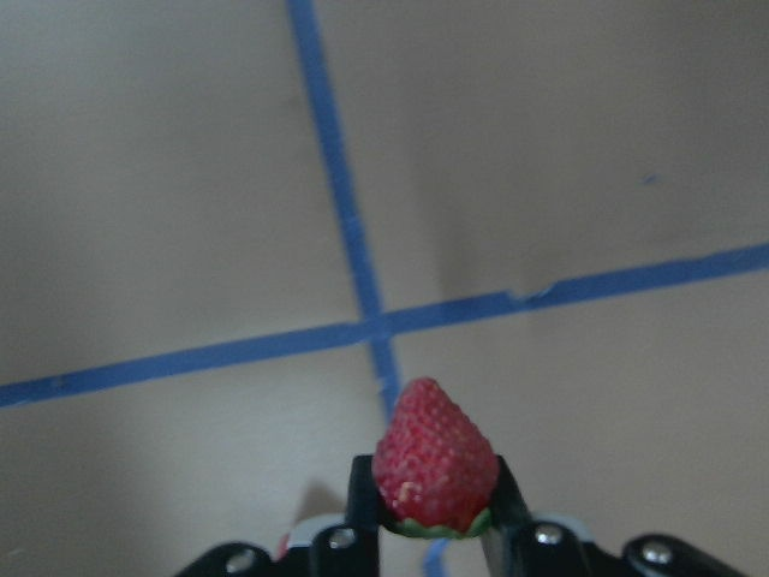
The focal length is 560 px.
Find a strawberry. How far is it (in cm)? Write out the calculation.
Location: (436, 468)
Edge pixels: (435, 381), (435, 536)
Apparent span = 536 − 381 = 155 px
Real span ≈ 3.6 cm
Distance from the camera = focal length × real span ÷ apparent span = 560 × 3.6 ÷ 155 = 13.0 cm
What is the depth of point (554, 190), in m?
0.205
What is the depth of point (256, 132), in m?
0.210
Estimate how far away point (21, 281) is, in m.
0.228
